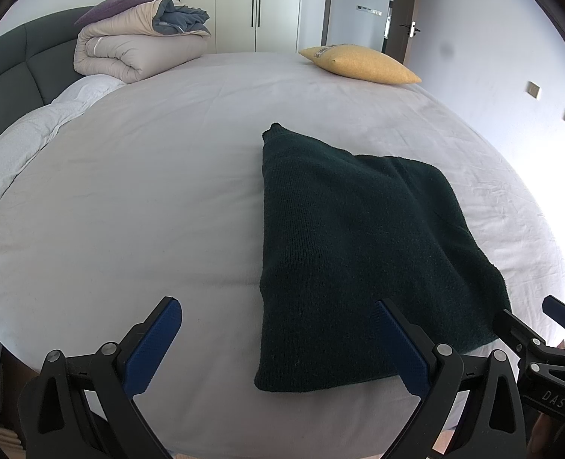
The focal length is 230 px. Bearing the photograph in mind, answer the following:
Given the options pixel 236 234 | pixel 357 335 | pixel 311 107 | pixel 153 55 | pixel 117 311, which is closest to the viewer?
pixel 357 335

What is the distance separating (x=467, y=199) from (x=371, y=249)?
0.29 meters

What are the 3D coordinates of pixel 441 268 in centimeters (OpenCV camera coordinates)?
(13.5, 3.2, 16.1)

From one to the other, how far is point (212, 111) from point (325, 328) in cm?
51.6

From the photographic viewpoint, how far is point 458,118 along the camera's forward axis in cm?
64.7

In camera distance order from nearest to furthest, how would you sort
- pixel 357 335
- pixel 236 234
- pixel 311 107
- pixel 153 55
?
pixel 357 335 < pixel 236 234 < pixel 311 107 < pixel 153 55

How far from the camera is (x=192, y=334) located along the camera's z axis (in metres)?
0.17

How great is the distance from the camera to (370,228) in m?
0.18

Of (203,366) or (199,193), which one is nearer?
(203,366)

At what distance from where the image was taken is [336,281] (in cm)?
14.5

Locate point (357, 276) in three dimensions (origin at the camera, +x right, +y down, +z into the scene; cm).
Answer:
(5.1, 3.2, 15.1)

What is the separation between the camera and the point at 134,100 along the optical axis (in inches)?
22.70

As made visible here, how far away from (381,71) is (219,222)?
94.5 cm

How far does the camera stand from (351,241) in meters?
0.17

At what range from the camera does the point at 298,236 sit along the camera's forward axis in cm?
16.4

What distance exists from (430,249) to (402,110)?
0.61m

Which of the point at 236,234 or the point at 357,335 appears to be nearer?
the point at 357,335

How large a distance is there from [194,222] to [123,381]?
22.0cm

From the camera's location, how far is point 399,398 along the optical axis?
130 millimetres

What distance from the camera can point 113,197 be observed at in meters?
0.27

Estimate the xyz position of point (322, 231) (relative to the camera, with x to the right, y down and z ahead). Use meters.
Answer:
(0.029, 0.001, 0.169)

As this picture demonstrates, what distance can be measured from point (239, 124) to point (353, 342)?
1.403 feet

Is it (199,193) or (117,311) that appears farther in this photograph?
(199,193)
